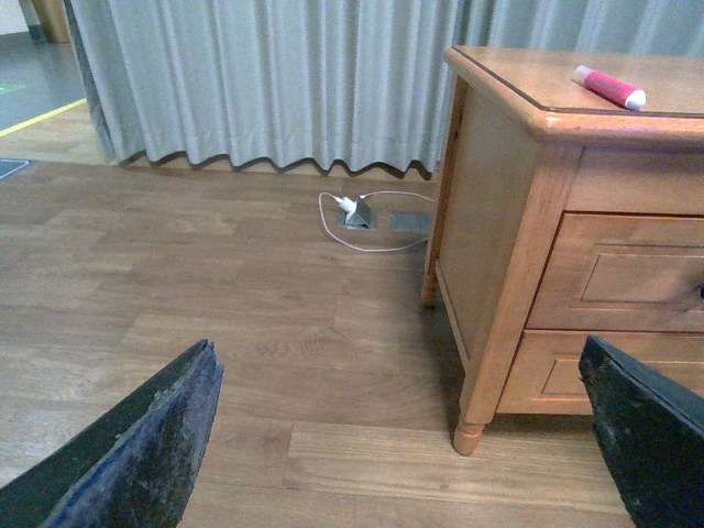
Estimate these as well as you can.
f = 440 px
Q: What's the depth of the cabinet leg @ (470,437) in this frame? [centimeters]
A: The depth is 63.2 cm.
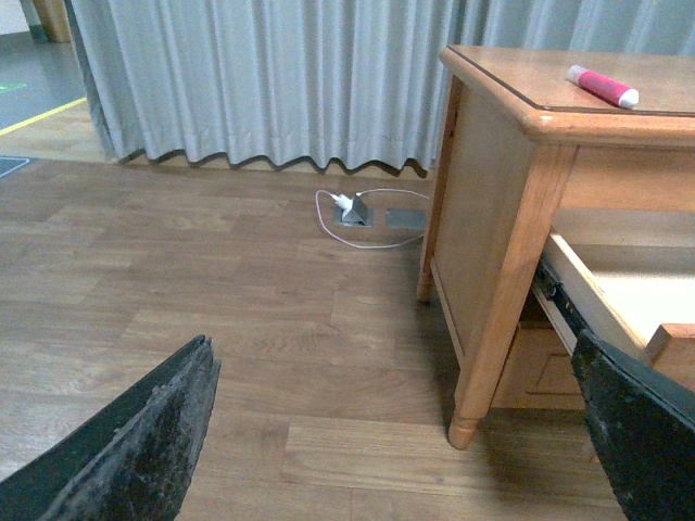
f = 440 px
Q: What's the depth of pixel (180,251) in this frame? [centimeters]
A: The depth is 112.2 cm.
